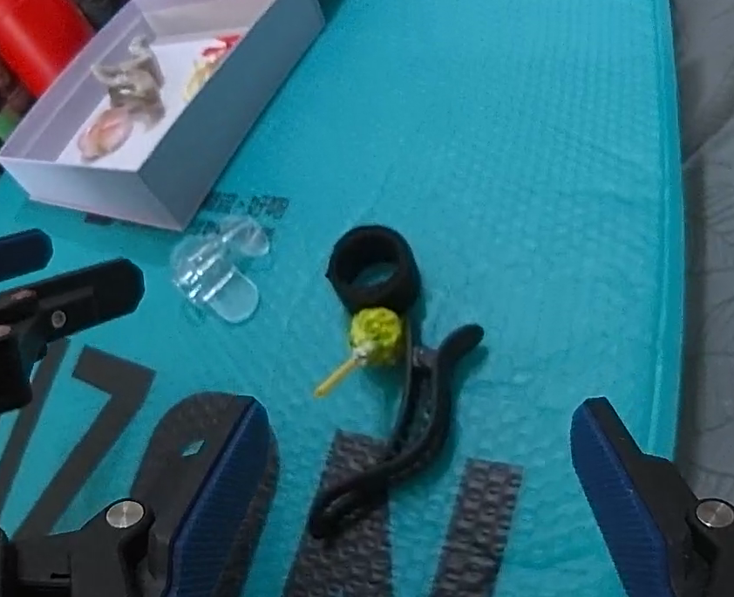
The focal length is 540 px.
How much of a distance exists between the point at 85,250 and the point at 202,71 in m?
0.17

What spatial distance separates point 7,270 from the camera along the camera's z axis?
0.20 meters

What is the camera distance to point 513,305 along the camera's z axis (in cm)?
24.3

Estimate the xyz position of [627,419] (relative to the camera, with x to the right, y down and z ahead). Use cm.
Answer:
(10.6, 5.1, 19.9)

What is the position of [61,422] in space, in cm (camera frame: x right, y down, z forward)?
(-19.0, 7.8, 28.9)

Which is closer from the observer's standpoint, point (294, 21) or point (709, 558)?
point (709, 558)

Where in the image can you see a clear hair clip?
[214,277]

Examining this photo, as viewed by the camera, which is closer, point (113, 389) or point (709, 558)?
point (709, 558)

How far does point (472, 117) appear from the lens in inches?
12.17

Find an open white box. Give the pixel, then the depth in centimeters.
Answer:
(188,172), 32.8 centimeters

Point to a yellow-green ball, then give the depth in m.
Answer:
(377,336), 0.232 m

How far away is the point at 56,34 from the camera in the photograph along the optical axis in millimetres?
462

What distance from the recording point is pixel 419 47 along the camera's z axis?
0.36 metres

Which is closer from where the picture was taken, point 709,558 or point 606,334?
point 709,558

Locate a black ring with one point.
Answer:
(376, 272)

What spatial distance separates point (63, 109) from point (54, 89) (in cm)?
2.2

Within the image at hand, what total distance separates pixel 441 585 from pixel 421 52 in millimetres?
332

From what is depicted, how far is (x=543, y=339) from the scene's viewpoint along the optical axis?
0.755 ft

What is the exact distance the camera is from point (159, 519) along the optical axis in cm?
7.7

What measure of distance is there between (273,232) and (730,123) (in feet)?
1.24

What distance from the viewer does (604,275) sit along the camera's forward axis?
233mm
